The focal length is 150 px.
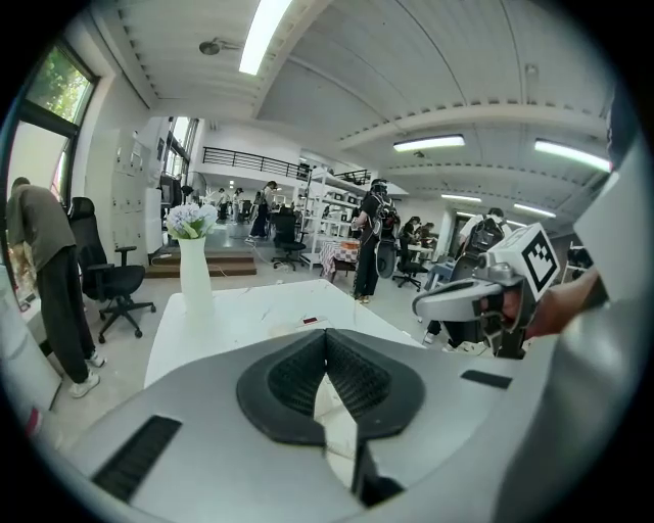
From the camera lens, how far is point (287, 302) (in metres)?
0.56

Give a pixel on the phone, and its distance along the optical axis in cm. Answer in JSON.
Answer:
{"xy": [310, 320], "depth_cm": 38.7}

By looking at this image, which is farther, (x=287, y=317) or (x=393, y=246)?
(x=393, y=246)

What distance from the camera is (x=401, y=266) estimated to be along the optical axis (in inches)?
117.89

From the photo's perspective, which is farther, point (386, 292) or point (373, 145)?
point (373, 145)

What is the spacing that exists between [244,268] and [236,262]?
0.27 meters

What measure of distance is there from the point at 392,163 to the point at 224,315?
16.134 ft

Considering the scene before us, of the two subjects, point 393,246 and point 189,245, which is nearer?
point 189,245

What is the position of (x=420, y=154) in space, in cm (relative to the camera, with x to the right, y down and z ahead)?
(174.5, -189.3, 223.1)

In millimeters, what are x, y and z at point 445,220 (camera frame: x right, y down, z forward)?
(4145, -1320, 4451)

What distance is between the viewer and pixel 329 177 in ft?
9.20

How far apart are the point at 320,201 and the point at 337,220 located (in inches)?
26.11

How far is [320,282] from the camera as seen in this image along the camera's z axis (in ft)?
2.57

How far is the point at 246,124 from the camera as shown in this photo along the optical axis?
7.022ft

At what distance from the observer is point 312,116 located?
2.23 m

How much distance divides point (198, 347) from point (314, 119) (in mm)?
3471

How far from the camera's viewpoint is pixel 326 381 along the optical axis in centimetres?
25.5

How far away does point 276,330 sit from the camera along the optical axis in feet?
1.03
